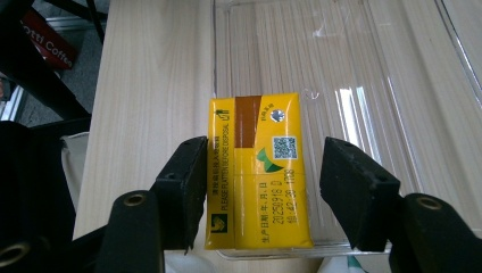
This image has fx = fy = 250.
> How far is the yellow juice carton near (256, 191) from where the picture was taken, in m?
0.095 metres.
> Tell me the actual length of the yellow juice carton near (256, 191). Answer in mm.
62 millimetres or so.
